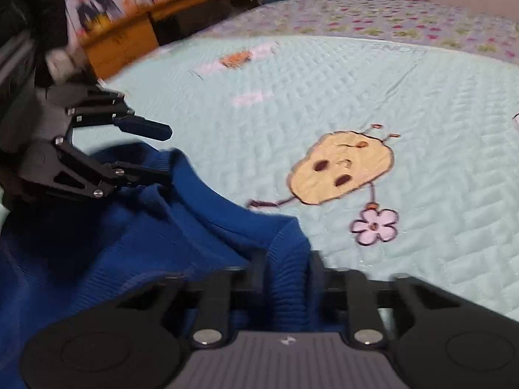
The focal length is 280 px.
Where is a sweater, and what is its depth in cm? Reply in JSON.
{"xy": [289, 283], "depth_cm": 11.3}
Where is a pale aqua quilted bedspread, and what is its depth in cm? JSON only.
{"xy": [454, 191], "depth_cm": 17.7}
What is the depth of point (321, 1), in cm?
104.6
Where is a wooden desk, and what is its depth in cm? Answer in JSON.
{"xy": [142, 22], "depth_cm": 116.7}
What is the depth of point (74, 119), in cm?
15.7
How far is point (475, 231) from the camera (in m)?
0.15
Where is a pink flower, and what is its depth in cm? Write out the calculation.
Position in the image: (374, 226)
Edge pixels: (350, 226), (395, 227)
Span in the image = sqrt((395 - 350)**2 + (227 - 226)**2) = 45 px
Real span ~ 2.9 cm
Depth = focal length * real span / span in the image = 280 * 2.9 / 45 = 18.0 cm
